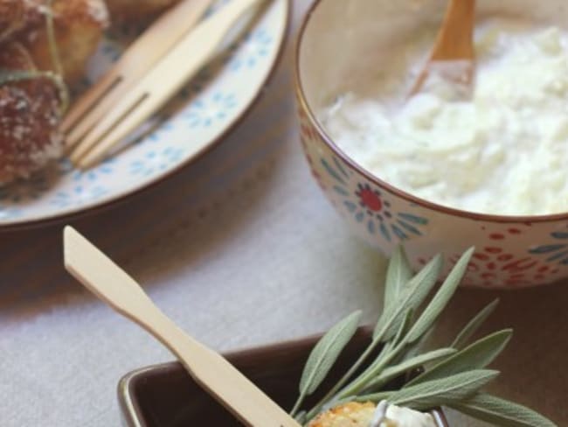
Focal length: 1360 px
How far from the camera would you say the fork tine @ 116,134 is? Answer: approx. 0.610 m
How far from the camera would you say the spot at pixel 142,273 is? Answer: approx. 0.563 m
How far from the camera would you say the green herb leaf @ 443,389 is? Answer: approx. 0.447 m
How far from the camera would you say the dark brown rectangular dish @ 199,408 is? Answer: approx. 0.469 m
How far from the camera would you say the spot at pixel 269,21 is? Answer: approx. 0.666 m
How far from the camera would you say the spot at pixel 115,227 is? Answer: approx. 0.579 m
